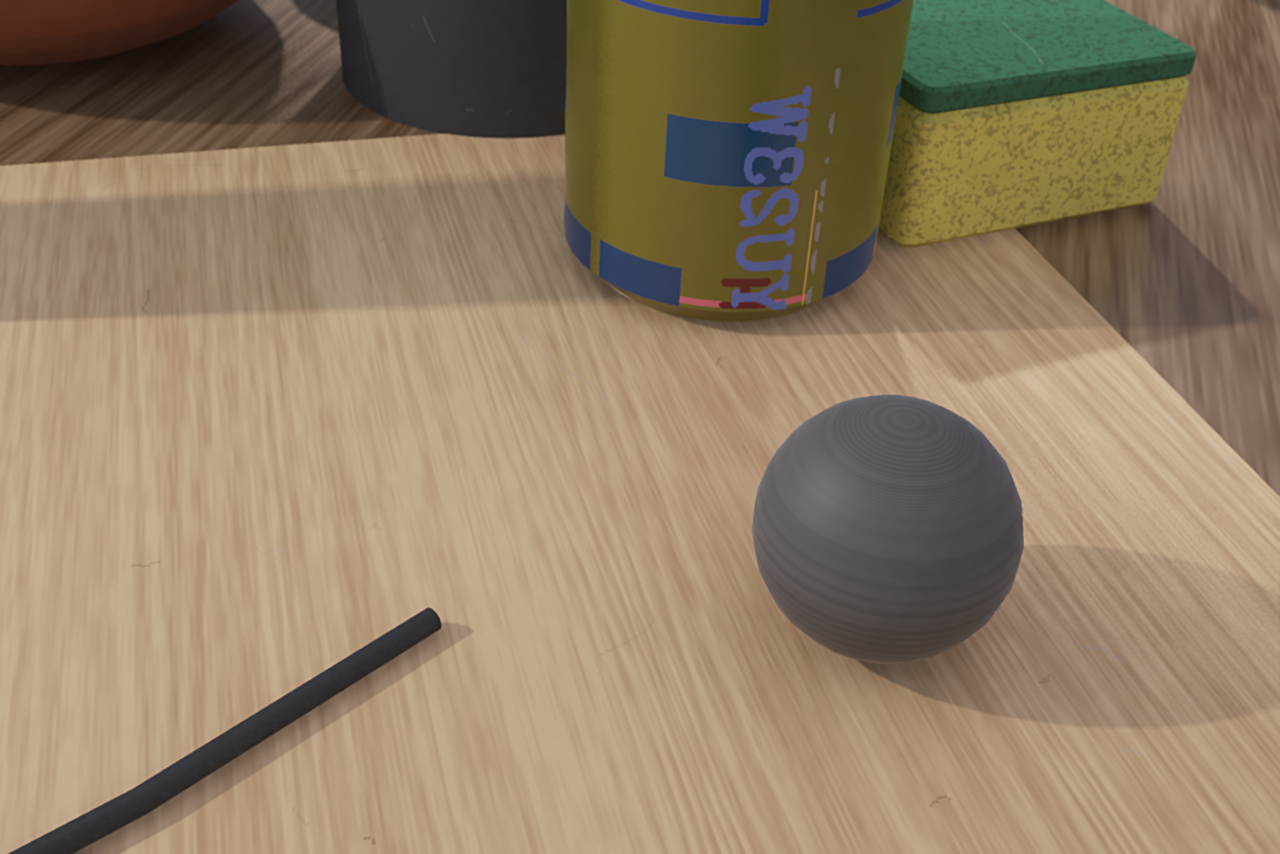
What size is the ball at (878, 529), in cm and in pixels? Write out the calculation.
Real size: about 3.8 cm
Opposite edges: (752, 529), (1022, 529)
Apparent size = 1022 - 752 = 270 px
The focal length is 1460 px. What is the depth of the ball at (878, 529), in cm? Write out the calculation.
Depth = focal length * real size / apparent size = 1460 * 3.8 / 270 = 20.5 cm
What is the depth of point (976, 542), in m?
0.200
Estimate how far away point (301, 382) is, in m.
0.276
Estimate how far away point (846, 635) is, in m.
0.206
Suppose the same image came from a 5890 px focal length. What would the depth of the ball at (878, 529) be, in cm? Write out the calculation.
Depth = focal length * real size / apparent size = 5890 * 3.8 / 270 = 82.9 cm
